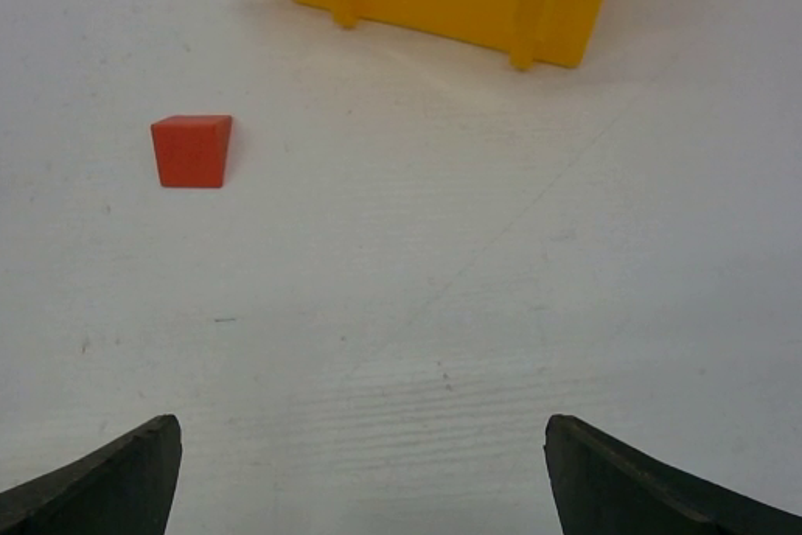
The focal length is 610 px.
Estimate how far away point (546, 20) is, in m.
0.252
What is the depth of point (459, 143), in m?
0.274
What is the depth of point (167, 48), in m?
0.305
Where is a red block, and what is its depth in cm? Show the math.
Location: (191, 142)
Edge pixels: (191, 115), (191, 187)
Span in the image = 187 - 115 = 72 px
True span: about 3.1 cm
Distance = focal length * true span / span in the image = 610 * 3.1 / 72 = 26.3 cm
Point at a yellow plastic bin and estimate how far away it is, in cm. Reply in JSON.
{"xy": [530, 10], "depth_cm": 25.1}
